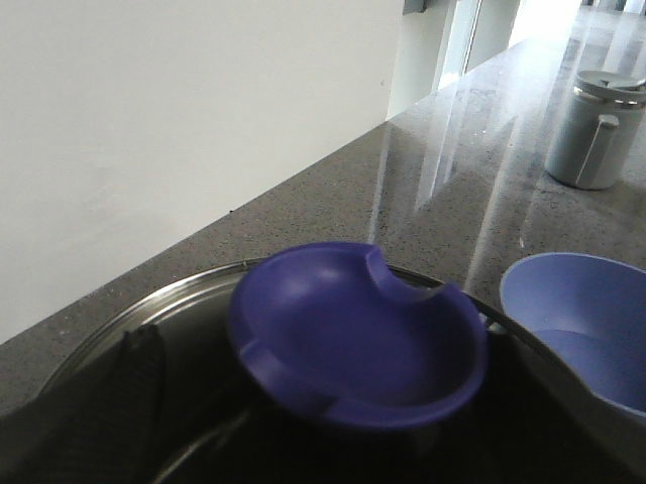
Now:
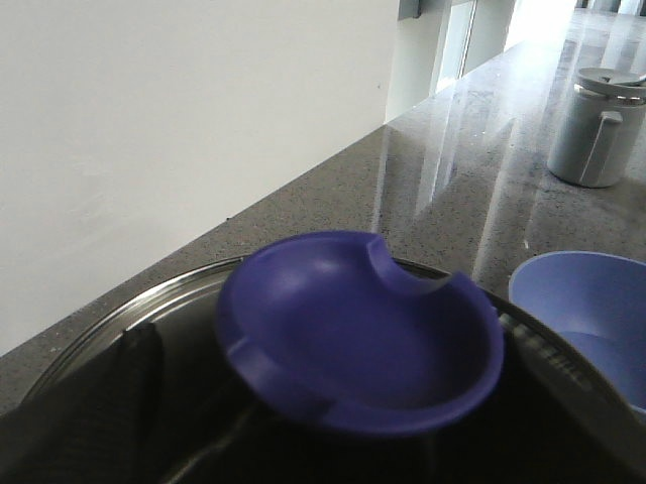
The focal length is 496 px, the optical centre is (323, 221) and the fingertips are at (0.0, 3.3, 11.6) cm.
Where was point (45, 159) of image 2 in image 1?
[58, 152]
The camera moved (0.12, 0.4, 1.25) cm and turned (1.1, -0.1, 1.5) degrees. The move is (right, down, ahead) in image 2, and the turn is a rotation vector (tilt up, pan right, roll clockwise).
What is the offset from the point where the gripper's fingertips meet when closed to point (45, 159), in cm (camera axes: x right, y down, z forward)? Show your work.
Match in image 1: (58, 152)
Lens distortion: small
With the camera's turn undone = (58, 152) rotated by (-1.1, 0.1, -1.5) degrees = (58, 169)
Parallax in x = 58 - 45 = 13 px
Pixels from centre = 58 - 323 = -265 px
Depth = (focal length * move right - pixels from centre * move ahead) / parallax = (496 * 0.12 - (-265) * 1.25) / 13 = (59.52 - (-331.25)) / 13 = 390.77 / 13 = 30.1 cm
Right of the camera ≈ -16.7 cm
Down from the camera ≈ -3.7 cm
From the fingertips = (right, down, depth) - fingertips = (-16.7, -3.7, 30.1) - (0.0, 3.3, 11.6) = (-16.7, -7.0, 18.5) cm
Would closing now pinch that exact spot? no
